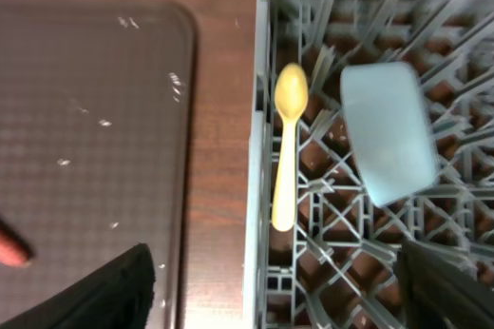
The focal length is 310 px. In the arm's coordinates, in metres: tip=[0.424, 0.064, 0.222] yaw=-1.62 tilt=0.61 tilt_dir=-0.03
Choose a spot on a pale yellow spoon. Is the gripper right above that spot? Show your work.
Pale yellow spoon: pixel (292, 85)
Spot straight below the gripper: (272, 230)
Offset right in the picture ≈ 0.019 m
Offset up in the picture ≈ 0.138 m
Picture right, in the arm's axes = (cos(yaw), sin(yaw)) = (cos(-1.62), sin(-1.62)) = (-0.049, -0.999)
Picture up, in the arm's axes = (-sin(yaw), cos(yaw)) = (0.999, -0.049)
Move = offset right × picture right + offset up × picture up = 0.019 × (-0.049, -0.999) + 0.138 × (0.999, -0.049) = (0.137, -0.026) m
Target = tip + move = (0.424, 0.064) + (0.137, -0.026) = (0.561, 0.038) m
Distance to move = √(0.137² + (-0.026)²) = 0.139 m
Lined up (within 0.02 m)? 0.139 ≥ 0.02, so no
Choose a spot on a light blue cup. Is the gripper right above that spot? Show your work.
Light blue cup: pixel (382, 100)
Spot straight below the gripper: (272, 230)
Offset right in the picture ≈ 0.077 m
Offset up in the picture ≈ 0.094 m
Picture right, in the arm's axes = (cos(yaw), sin(yaw)) = (cos(-1.62), sin(-1.62)) = (-0.049, -0.999)
Picture up, in the arm's axes = (-sin(yaw), cos(yaw)) = (0.999, -0.049)
Move = offset right × picture right + offset up × picture up = 0.077 × (-0.049, -0.999) + 0.094 × (0.999, -0.049) = (0.090, -0.082) m
Target = tip + move = (0.424, 0.064) + (0.090, -0.082) = (0.514, -0.018) m
Distance to move = √(0.090² + (-0.082)²) = 0.122 m
Lined up (within 0.02 m)? 0.122 ≥ 0.02, so no
